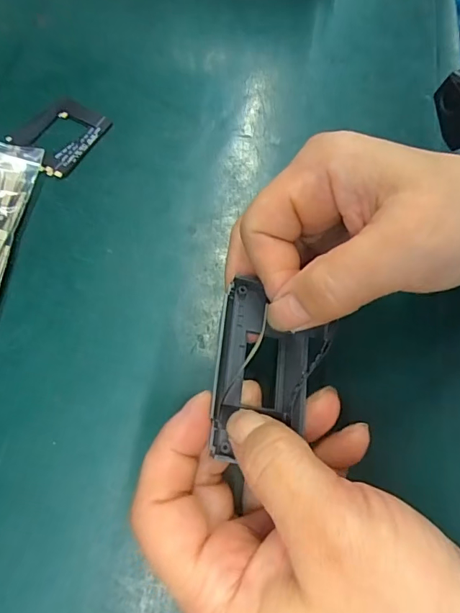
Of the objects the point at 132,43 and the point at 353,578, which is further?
the point at 132,43

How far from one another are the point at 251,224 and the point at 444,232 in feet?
0.230

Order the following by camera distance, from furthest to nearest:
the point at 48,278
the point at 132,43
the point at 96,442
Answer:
the point at 132,43 → the point at 48,278 → the point at 96,442

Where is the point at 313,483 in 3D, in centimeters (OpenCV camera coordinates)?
(2.5, 5.2, 13.3)

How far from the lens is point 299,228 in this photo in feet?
0.585

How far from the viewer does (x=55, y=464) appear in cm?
20.5

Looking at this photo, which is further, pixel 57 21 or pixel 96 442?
pixel 57 21

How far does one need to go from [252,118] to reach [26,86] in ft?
0.511

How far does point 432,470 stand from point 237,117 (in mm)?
240

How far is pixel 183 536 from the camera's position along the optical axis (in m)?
0.141

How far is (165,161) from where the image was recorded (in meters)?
0.281

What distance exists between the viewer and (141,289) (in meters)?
0.243

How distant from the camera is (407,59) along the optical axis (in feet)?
1.087

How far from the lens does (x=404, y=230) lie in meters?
0.146

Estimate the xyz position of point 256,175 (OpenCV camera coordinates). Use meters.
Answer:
(0.017, -0.083, 0.278)

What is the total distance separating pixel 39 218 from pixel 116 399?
118 millimetres

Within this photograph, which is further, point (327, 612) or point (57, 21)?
point (57, 21)

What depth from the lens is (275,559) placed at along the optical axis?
13.7 cm

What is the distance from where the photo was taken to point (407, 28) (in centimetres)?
34.4

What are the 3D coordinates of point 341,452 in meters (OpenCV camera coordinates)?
(0.044, 0.057, 0.177)

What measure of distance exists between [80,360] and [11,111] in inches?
7.05

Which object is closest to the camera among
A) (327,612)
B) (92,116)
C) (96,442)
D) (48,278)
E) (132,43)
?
(327,612)
